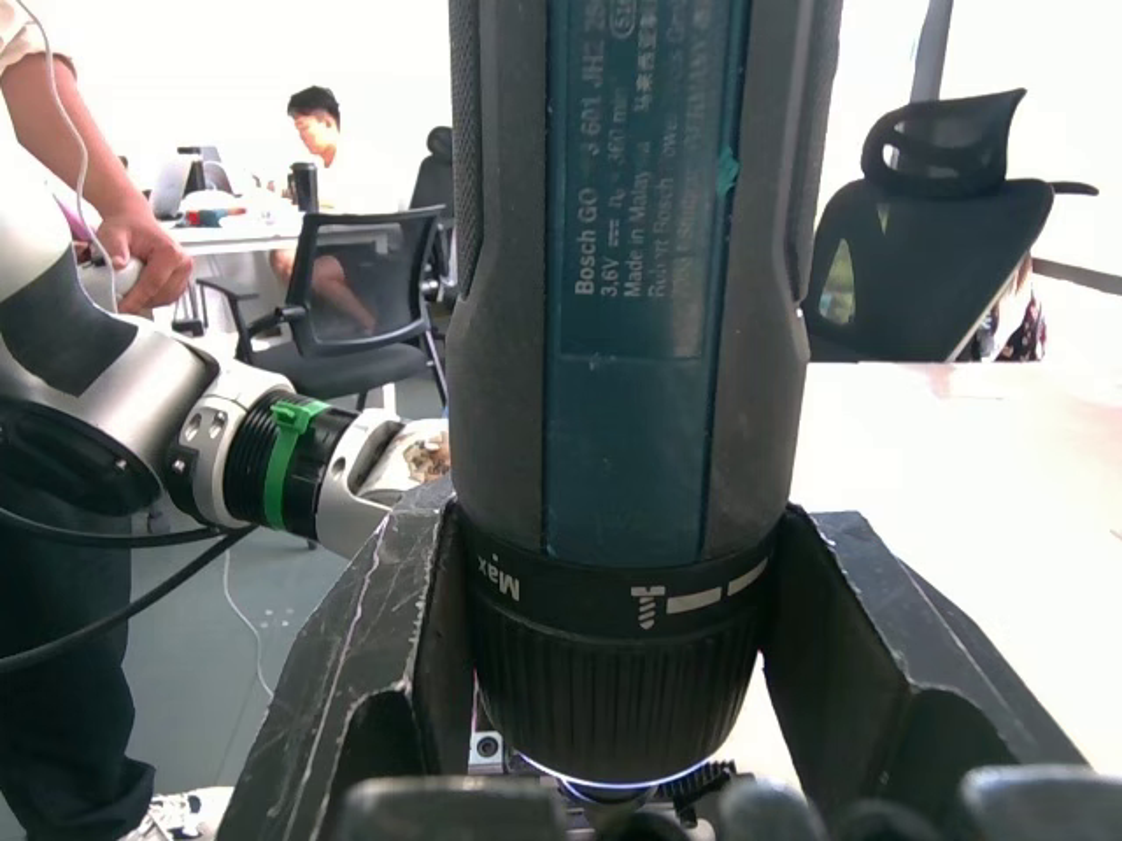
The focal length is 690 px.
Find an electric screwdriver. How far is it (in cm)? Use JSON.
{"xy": [640, 135], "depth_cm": 5.8}
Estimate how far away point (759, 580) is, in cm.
7.6
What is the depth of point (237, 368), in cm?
27.8
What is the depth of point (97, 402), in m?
0.246
